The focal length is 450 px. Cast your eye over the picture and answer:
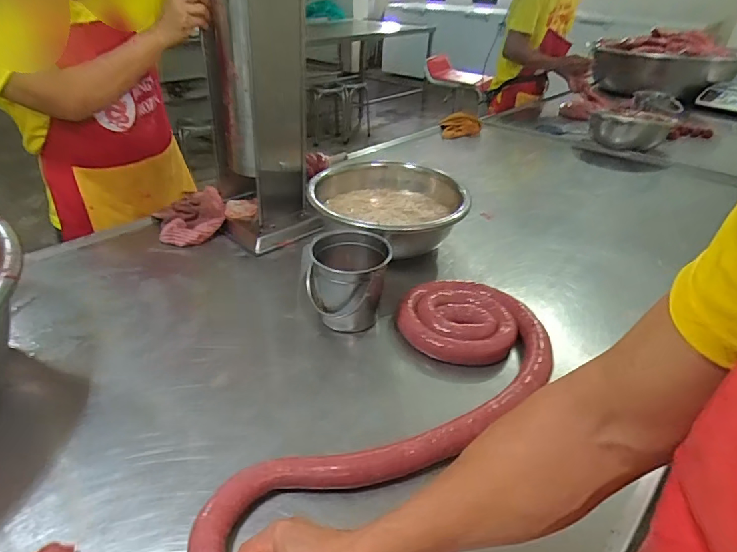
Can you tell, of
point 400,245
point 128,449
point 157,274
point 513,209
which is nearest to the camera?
point 128,449

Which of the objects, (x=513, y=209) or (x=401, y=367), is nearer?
(x=401, y=367)

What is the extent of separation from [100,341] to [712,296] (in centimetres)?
77.7

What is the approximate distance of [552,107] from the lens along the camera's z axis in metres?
2.307

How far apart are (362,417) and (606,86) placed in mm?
2454

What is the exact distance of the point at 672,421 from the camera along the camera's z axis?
12.05 inches

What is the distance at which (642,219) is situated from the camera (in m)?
1.140

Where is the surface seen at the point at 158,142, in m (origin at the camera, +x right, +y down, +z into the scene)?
(-0.498, -0.317, 1.065)

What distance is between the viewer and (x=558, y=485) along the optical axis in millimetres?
342

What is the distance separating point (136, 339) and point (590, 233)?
1.007 m

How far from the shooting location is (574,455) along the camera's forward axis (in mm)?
342

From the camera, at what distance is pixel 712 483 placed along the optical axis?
0.733 ft

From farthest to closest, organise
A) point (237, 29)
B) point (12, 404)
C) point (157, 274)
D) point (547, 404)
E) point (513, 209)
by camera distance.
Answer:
1. point (513, 209)
2. point (157, 274)
3. point (237, 29)
4. point (12, 404)
5. point (547, 404)

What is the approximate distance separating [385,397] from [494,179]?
1004mm

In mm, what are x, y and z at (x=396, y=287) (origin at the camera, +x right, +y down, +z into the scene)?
(57, 24, 933)

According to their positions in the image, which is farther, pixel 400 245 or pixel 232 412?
pixel 400 245

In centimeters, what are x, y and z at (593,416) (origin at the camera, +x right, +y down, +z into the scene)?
(16.6, 10.4, 34.0)

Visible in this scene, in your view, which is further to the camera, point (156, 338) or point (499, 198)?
point (499, 198)

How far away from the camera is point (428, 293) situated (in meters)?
0.812

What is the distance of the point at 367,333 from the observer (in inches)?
29.72

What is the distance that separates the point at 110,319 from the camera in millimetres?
753

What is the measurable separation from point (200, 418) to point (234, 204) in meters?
0.589

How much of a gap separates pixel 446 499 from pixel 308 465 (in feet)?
0.705
